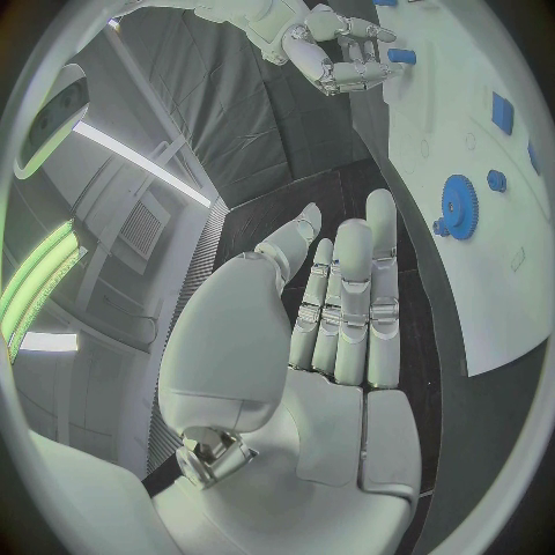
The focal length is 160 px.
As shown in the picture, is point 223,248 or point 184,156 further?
point 184,156

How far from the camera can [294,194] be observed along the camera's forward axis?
112.5cm

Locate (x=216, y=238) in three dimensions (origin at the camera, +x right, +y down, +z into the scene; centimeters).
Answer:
(-57.3, -28.3, 130.3)

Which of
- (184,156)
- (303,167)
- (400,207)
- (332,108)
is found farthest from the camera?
(184,156)

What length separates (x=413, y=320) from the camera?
0.492 metres

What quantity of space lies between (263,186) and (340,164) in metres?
0.659

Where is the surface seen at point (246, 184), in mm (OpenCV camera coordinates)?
(-298, -647, 1236)

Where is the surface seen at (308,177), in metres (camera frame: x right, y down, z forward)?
(0.216, -0.659, 1.167)

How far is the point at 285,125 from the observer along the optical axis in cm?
90.4

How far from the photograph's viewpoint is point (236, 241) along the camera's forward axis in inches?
45.31

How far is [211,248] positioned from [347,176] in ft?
3.909

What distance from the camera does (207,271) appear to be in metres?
1.144

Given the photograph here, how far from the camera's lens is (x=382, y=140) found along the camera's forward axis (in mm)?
295

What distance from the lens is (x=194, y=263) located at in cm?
129.4

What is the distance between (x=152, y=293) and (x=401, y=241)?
79.96 inches

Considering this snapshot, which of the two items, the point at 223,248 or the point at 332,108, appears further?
the point at 223,248

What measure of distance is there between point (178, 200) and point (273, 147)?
4.923 feet

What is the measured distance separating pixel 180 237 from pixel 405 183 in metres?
2.056

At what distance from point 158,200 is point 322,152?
1791 mm

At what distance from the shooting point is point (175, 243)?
158.2cm

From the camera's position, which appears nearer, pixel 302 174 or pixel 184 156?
pixel 302 174

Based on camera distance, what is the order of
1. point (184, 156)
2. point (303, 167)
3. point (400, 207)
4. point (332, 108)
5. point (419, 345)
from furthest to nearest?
point (184, 156)
point (303, 167)
point (332, 108)
point (419, 345)
point (400, 207)

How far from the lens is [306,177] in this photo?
3.847 ft
